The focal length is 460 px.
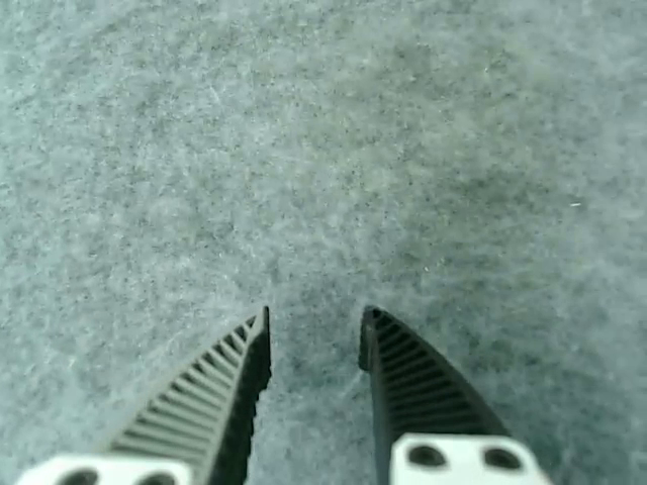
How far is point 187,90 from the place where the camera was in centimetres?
18.1

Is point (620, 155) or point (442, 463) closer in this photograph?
point (442, 463)

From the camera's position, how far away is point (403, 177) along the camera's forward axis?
0.162 meters

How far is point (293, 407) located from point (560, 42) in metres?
0.161

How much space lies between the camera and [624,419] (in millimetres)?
133

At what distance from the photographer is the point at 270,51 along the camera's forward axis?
0.182 meters

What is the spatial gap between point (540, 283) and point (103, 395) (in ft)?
0.484

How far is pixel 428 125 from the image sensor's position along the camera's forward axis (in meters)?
0.166

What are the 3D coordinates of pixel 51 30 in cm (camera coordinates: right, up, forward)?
(-11.7, 9.2, 19.8)

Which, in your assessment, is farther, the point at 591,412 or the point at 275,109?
the point at 275,109

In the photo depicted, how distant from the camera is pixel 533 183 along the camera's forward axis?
156mm

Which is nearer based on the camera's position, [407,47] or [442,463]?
[442,463]

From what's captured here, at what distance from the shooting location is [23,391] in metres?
0.156

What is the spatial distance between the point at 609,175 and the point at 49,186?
203mm

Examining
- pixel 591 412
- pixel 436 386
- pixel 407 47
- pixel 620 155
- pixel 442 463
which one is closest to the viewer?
pixel 442 463

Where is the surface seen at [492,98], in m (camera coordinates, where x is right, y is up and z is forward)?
(0.062, 0.052, 0.166)

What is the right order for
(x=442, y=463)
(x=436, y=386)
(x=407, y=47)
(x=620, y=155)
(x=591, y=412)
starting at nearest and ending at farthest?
(x=442, y=463) < (x=436, y=386) < (x=591, y=412) < (x=620, y=155) < (x=407, y=47)

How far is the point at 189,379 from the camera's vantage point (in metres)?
0.097

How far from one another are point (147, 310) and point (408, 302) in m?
0.090

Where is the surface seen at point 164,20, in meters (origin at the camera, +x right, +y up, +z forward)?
(-0.066, 0.093, 0.192)

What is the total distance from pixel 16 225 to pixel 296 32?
0.132 metres

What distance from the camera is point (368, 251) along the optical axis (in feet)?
0.511

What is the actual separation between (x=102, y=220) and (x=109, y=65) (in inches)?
2.67
